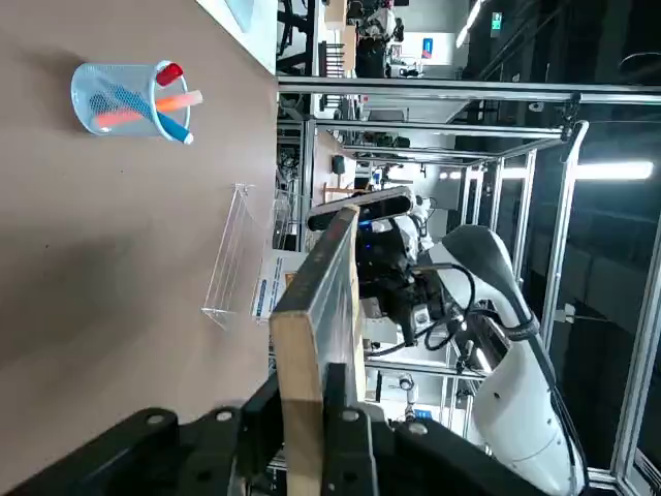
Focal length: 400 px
<question>the depth at the spot at pixel (x=248, y=333)?</question>
<answer>1132 millimeters</answer>
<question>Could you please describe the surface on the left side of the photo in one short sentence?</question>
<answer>It is a plain, brownish tabletop.</answer>
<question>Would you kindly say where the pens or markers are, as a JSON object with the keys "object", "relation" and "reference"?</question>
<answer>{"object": "pens or markers", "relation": "in", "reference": "light blue cup"}</answer>
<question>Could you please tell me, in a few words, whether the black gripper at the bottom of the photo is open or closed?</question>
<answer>Closed around a wooden-edged object</answer>
